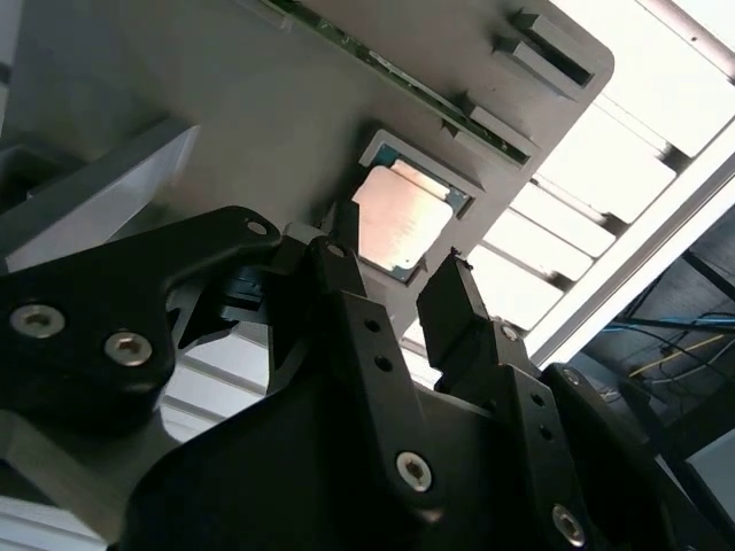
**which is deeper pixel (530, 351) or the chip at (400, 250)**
pixel (530, 351)

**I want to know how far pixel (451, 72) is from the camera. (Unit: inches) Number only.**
7.4

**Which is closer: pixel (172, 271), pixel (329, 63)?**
pixel (172, 271)

